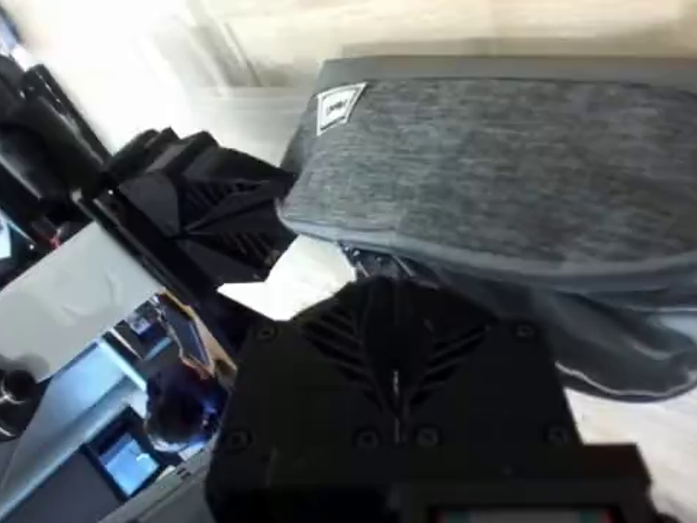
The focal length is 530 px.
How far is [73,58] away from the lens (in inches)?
23.35

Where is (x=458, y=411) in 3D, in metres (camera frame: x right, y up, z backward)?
(0.024, -0.033, -0.115)

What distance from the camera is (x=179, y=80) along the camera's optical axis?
453 mm

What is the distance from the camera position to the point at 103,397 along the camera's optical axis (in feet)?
11.128

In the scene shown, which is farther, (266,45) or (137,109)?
(137,109)

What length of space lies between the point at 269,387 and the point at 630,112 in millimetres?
140

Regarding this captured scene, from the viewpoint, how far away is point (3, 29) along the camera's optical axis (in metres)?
0.627

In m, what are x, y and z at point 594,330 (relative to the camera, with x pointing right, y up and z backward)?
(0.092, -0.026, -0.193)

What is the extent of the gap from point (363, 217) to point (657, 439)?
26.3 cm

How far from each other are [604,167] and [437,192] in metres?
0.056

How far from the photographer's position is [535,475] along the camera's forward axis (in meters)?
0.095

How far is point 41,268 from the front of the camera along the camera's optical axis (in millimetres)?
330

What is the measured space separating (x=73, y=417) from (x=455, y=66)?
12.102 feet

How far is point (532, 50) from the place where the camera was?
0.212 meters

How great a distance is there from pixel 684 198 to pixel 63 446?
12.639 ft

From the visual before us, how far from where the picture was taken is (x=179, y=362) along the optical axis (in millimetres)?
2338

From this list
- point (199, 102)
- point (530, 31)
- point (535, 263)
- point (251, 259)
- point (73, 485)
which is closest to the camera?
point (535, 263)

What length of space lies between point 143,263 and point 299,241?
0.193 metres

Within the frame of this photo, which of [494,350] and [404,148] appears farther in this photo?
[404,148]

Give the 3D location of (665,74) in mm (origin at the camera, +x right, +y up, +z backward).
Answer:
(106, 62, -168)

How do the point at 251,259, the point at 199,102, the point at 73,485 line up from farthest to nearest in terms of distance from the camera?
the point at 73,485 → the point at 199,102 → the point at 251,259

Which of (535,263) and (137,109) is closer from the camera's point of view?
(535,263)

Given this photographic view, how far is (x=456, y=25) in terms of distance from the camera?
0.753 feet
